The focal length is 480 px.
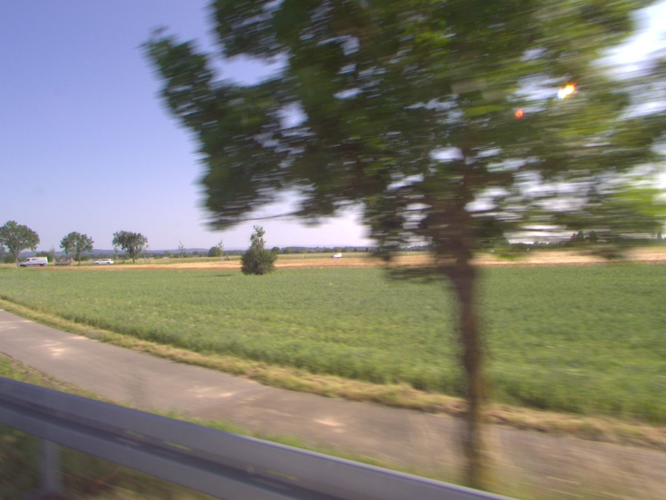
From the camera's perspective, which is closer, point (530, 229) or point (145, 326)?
point (530, 229)

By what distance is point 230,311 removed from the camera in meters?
23.5

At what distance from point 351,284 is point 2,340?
2525 centimetres

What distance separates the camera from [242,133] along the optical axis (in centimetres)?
382

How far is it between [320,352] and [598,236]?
10901 millimetres

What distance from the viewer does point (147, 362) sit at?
48.6 ft

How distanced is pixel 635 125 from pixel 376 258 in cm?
279

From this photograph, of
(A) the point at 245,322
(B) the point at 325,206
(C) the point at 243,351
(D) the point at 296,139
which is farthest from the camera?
(A) the point at 245,322

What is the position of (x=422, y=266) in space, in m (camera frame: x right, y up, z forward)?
(0.96, -0.17, 5.10)

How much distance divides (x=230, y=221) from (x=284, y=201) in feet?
2.29

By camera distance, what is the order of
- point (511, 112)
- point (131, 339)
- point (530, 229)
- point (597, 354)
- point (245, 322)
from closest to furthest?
point (511, 112), point (530, 229), point (597, 354), point (131, 339), point (245, 322)

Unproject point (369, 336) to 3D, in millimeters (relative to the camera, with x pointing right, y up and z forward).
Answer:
(1254, -2879, 16447)

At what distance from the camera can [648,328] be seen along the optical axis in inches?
635

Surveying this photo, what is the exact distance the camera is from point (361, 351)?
1429 centimetres

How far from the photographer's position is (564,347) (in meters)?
14.0

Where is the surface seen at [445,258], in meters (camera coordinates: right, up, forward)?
(1.12, -0.09, 4.78)

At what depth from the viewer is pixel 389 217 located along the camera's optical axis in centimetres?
642

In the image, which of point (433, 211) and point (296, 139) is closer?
point (433, 211)

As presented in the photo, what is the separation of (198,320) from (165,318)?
67.5 inches

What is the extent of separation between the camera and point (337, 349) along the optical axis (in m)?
14.7

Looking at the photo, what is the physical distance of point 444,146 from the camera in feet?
9.98

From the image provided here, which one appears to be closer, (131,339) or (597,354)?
(597,354)

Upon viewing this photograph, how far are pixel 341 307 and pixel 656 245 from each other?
20.4 meters
